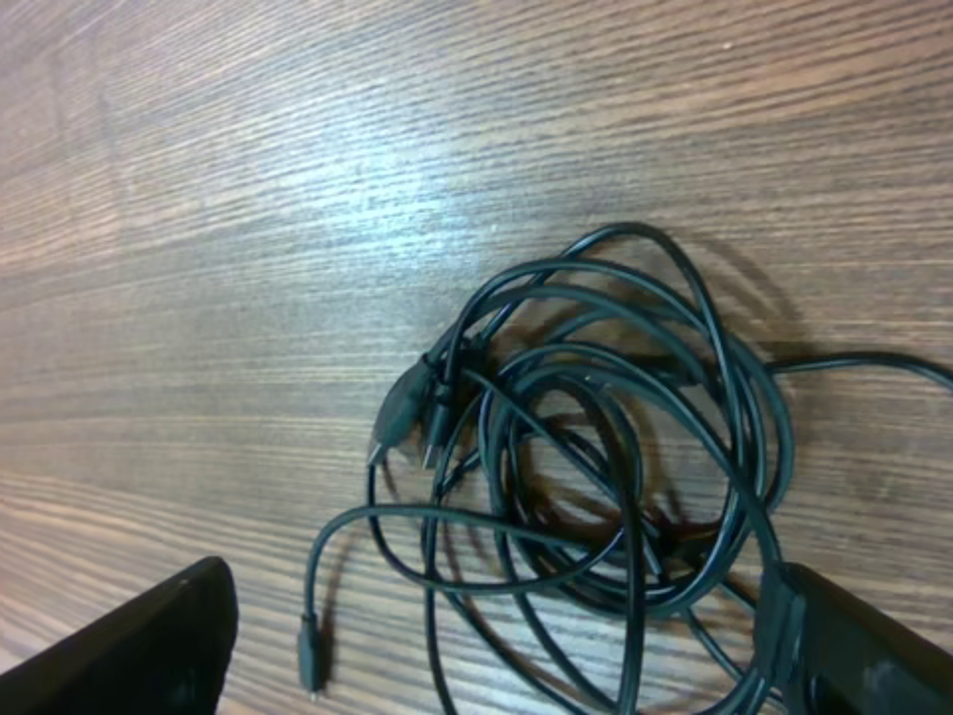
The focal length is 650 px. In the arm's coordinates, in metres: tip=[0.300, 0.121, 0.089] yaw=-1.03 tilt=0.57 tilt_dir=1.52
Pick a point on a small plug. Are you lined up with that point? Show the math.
Small plug: pixel (310, 656)
Spot straight below the gripper: (674, 442)
Offset right in the picture: about -0.143 m
Offset up in the picture: about -0.109 m
Picture right, in the arm's axes = (cos(yaw), sin(yaw)) = (cos(-1.03), sin(-1.03)) = (0.515, -0.857)
Picture up, in the arm's axes = (-sin(yaw), cos(yaw)) = (0.857, 0.515)
Move = offset right * picture right + offset up * picture up = -0.143 * (0.515, -0.857) + (-0.109) * (0.857, 0.515) = (-0.167, 0.066) m
Target = tip + move = (0.300, 0.121) + (-0.167, 0.066) = (0.133, 0.187) m
Distance to move = sqrt((-0.167)^2 + 0.066^2) = 0.180 m
Lined up (within 0.02 m)? 0.180 >= 0.02, so no
